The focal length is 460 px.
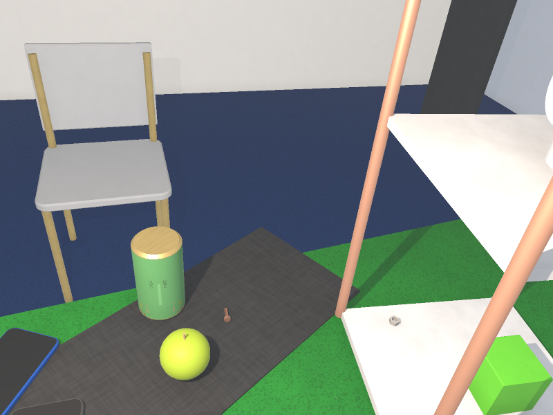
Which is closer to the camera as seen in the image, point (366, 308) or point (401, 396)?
point (401, 396)

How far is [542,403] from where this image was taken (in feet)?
1.910

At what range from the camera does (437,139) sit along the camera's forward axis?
46.3 centimetres

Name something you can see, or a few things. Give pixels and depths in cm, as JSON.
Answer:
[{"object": "can", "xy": [159, 272], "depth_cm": 59.8}, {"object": "cube", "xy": [509, 377], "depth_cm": 53.2}]

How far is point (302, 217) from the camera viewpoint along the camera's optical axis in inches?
91.70

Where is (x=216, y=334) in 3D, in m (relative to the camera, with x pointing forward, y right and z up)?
(0.642, -0.083, -0.176)

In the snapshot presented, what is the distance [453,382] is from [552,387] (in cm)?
32.3

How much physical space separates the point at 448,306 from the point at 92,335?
517 millimetres

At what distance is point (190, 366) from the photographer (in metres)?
0.551

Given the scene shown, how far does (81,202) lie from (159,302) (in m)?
1.028

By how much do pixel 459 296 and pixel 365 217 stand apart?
281 mm

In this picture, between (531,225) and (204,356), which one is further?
(204,356)

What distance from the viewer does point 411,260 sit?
0.809 meters

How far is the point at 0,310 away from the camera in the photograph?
1708 millimetres

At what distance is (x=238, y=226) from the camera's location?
2.228 m

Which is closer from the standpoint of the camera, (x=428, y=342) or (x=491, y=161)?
(x=491, y=161)

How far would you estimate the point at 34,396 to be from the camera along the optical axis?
54.7 centimetres

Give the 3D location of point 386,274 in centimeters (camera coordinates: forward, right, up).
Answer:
(77.3, 18.3, -11.2)
